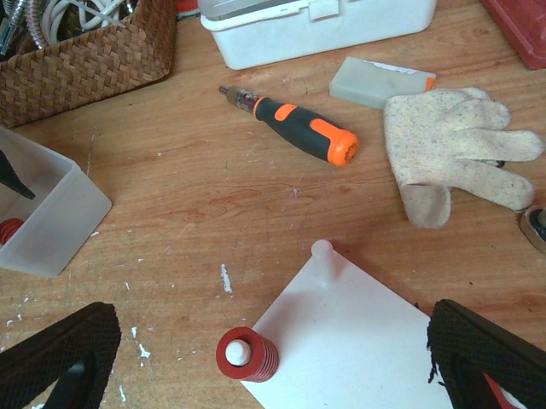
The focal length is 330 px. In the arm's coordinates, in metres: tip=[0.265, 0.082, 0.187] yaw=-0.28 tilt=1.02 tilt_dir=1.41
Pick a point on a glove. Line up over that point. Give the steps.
Glove: at (442, 132)
Where the gripper would land: (318, 365)
Offset right in the image ≈ 0.123 m
Offset up in the image ≈ 0.185 m
Image right, in the arm's axes = (cos(yaw), sin(yaw)) = (cos(-0.28), sin(-0.28)) = (0.961, -0.276)
Image up, in the arm's axes = (-sin(yaw), cos(yaw)) = (0.276, 0.961)
Move = offset right × image right + offset up × image up = 0.123 × (0.961, -0.276) + 0.185 × (0.276, 0.961) = (0.169, 0.144) m
Target = tip + move = (0.265, 0.082) + (0.169, 0.144) = (0.434, 0.226) m
Distance to move = √(0.169² + 0.144²) = 0.222 m
Lined up before moving (within 0.02 m)? 0.222 ≥ 0.02, so no
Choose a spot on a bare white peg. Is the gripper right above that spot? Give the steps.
Bare white peg: at (321, 249)
Where the gripper would land: (318, 365)
Offset right in the image ≈ 0.010 m
Offset up in the image ≈ 0.060 m
Image right, in the arm's axes = (cos(yaw), sin(yaw)) = (cos(-0.28), sin(-0.28)) = (0.961, -0.276)
Image up, in the arm's axes = (-sin(yaw), cos(yaw)) = (0.276, 0.961)
Move = offset right × image right + offset up × image up = 0.010 × (0.961, -0.276) + 0.060 × (0.276, 0.961) = (0.026, 0.055) m
Target = tip + move = (0.265, 0.082) + (0.026, 0.055) = (0.291, 0.137) m
Distance to move = √(0.026² + 0.055²) = 0.061 m
Lined up (within 0.02 m)? 0.061 ≥ 0.02, so no
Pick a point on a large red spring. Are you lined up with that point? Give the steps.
Large red spring: at (262, 364)
Where the gripper would land: (318, 365)
Offset right in the image ≈ -0.029 m
Offset up in the image ≈ -0.003 m
Image right, in the arm's axes = (cos(yaw), sin(yaw)) = (cos(-0.28), sin(-0.28)) = (0.961, -0.276)
Image up, in the arm's axes = (-sin(yaw), cos(yaw)) = (0.276, 0.961)
Move = offset right × image right + offset up × image up = -0.029 × (0.961, -0.276) + (-0.003) × (0.276, 0.961) = (-0.029, 0.005) m
Target = tip + move = (0.265, 0.082) + (-0.029, 0.005) = (0.236, 0.087) m
Distance to move = √((-0.029)² + 0.005²) = 0.029 m
Lined up (within 0.02 m)? 0.029 ≥ 0.02, so no
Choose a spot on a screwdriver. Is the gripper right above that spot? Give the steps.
Screwdriver: at (311, 132)
Where the gripper would land: (318, 365)
Offset right in the image ≈ 0.007 m (as if seen from straight overhead; perspective puts the point's pixel left of the landing spot)
Offset up in the image ≈ 0.191 m
Image right, in the arm's axes = (cos(yaw), sin(yaw)) = (cos(-0.28), sin(-0.28)) = (0.961, -0.276)
Image up, in the arm's axes = (-sin(yaw), cos(yaw)) = (0.276, 0.961)
Move = offset right × image right + offset up × image up = 0.007 × (0.961, -0.276) + 0.191 × (0.276, 0.961) = (0.059, 0.182) m
Target = tip + move = (0.265, 0.082) + (0.059, 0.182) = (0.324, 0.264) m
Distance to move = √(0.059² + 0.182²) = 0.191 m
Lined up (within 0.02 m)? 0.191 ≥ 0.02, so no
